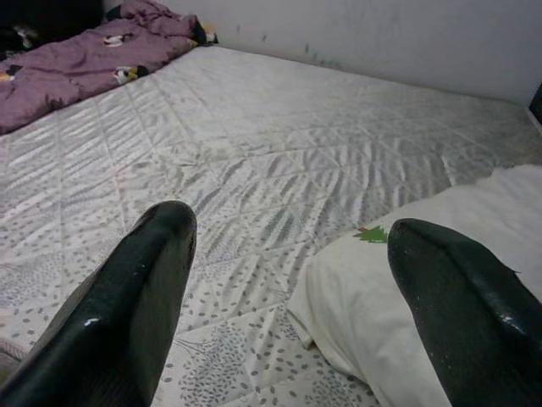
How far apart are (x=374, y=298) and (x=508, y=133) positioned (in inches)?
38.18

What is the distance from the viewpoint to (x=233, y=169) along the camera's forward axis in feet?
2.52

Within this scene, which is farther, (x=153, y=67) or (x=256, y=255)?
(x=153, y=67)

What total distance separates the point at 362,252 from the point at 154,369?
1.279 feet

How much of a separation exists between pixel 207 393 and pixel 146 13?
1574 mm

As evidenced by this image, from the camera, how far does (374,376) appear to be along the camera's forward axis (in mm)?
373

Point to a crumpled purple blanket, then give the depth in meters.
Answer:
(75,64), 1.126 meters

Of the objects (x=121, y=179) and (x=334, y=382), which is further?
(x=121, y=179)

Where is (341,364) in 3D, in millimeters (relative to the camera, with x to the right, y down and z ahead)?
(86, 198, 422)

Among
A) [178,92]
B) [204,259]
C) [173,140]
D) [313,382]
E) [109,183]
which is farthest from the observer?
[178,92]

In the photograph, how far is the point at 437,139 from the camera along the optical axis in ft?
3.24

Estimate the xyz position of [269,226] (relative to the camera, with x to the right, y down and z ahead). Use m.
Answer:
(-0.003, 0.043, 0.631)

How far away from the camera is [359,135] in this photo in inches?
37.76

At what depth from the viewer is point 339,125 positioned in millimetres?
997

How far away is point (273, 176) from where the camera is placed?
2.493ft

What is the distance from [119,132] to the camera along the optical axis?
2.823 ft

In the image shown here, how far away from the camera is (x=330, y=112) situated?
3.490 ft

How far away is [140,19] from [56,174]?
3.526 ft
